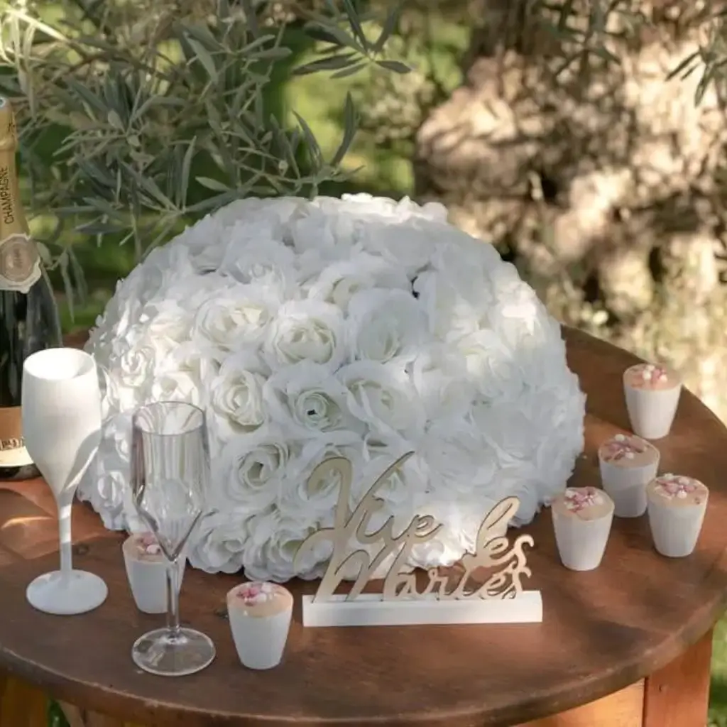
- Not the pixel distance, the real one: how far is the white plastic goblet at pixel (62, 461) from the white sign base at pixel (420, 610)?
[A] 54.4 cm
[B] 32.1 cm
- B
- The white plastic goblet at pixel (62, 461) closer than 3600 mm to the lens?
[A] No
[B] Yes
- B
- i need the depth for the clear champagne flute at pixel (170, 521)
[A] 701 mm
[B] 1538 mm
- B
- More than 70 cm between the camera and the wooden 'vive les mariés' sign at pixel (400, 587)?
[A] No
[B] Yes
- B
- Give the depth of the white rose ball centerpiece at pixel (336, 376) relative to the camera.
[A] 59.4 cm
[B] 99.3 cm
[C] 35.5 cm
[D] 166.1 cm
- D
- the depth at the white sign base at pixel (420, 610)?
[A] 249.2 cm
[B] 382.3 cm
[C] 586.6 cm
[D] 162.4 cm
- D
